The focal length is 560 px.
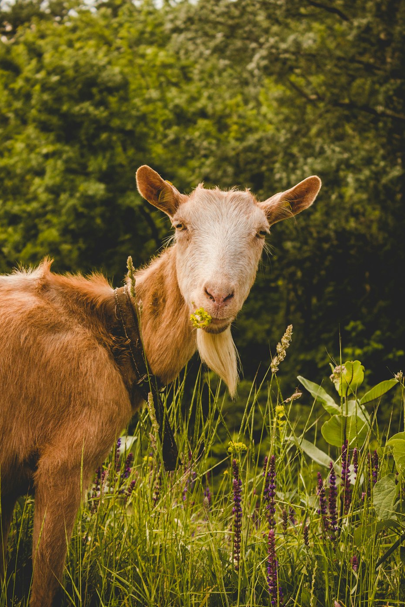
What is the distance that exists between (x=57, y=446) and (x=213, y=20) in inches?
323

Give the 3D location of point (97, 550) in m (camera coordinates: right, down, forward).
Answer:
(-0.53, 1.23, 2.81)

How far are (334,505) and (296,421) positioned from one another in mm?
400

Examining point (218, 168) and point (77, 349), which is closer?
point (77, 349)

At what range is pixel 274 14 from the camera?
8642mm

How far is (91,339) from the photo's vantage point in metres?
2.71

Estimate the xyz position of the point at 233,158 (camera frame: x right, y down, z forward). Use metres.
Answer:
(0.49, -2.34, 9.05)

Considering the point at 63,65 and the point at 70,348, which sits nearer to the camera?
the point at 70,348

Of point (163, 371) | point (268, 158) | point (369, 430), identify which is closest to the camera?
point (369, 430)

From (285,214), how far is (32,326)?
165 centimetres

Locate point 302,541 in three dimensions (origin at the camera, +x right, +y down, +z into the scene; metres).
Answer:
(0.47, 1.12, 2.64)

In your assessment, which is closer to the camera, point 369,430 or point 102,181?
point 369,430

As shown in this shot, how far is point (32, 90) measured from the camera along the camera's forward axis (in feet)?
30.0

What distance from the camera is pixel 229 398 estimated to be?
8.02 m

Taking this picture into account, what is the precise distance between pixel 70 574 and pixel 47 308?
118cm

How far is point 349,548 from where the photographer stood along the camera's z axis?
241 centimetres

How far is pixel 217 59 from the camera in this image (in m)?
9.38

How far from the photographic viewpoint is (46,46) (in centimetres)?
977

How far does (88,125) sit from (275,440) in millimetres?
7583

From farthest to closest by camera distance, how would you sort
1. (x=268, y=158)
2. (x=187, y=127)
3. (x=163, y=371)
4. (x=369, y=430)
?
(x=187, y=127), (x=268, y=158), (x=163, y=371), (x=369, y=430)

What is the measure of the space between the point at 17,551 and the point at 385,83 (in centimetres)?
749

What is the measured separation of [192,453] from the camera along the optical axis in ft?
10.0

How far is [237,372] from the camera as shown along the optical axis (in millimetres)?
3211
